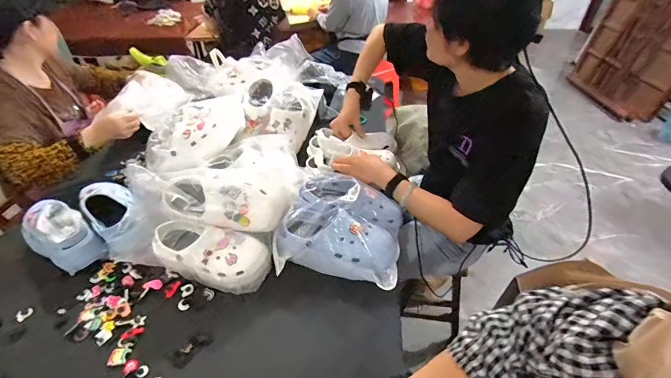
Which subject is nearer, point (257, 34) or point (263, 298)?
point (263, 298)

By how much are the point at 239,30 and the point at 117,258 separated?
5.602 ft

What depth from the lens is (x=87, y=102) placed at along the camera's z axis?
1.532 meters

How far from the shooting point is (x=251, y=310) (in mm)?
670

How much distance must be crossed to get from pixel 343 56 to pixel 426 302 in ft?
5.098

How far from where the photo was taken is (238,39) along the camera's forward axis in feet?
6.691

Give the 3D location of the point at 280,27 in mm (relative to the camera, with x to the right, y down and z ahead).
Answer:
(-342, -1000, 2043)

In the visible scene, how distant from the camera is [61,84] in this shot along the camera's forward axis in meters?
1.126

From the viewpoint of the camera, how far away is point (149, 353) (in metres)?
0.610

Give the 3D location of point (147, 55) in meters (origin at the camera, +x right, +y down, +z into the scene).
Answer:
(-1.402, -0.993, 2.453)

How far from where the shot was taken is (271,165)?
2.790 feet

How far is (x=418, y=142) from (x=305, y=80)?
0.575 metres

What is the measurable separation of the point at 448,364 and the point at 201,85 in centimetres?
135.4

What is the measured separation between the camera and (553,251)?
1.827 m

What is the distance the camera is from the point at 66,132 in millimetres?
1071

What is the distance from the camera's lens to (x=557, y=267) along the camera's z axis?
3.548 feet

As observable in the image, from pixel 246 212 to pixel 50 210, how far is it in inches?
17.24

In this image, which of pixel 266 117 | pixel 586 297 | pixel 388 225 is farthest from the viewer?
pixel 266 117

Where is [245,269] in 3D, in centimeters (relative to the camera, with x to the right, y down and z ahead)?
(-18.5, 16.6, 67.9)

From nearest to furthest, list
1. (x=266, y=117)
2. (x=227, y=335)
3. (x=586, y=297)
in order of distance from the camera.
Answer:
1. (x=586, y=297)
2. (x=227, y=335)
3. (x=266, y=117)

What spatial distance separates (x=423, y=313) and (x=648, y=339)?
1.136 metres

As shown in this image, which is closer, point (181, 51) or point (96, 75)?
point (96, 75)

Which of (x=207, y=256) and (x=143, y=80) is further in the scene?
(x=143, y=80)
